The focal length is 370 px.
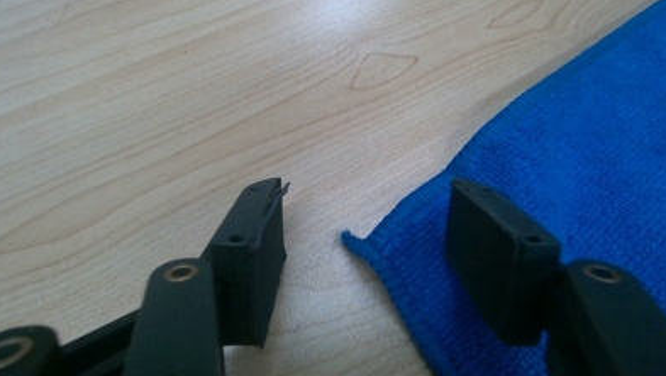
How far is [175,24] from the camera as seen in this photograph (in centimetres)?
14.6

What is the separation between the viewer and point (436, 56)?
14.6 centimetres

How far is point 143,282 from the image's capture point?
102 mm

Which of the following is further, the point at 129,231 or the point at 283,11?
the point at 283,11

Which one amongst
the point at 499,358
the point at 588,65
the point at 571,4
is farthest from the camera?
the point at 571,4

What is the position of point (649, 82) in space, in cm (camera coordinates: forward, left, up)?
(13.1, -11.2, 3.8)

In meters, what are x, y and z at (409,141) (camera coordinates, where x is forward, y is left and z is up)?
(0.128, -0.026, 0.016)

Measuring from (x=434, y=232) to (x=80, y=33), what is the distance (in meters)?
0.152

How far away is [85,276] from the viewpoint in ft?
0.335

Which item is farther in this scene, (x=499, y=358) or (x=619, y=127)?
(x=619, y=127)

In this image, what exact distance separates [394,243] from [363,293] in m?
0.021

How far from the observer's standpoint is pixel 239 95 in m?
0.132

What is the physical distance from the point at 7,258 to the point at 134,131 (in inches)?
2.02

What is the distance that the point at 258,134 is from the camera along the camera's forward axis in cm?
12.6

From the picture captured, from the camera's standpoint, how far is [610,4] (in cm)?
16.6

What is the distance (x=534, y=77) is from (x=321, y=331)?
0.125 meters

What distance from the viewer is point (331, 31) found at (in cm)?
14.9
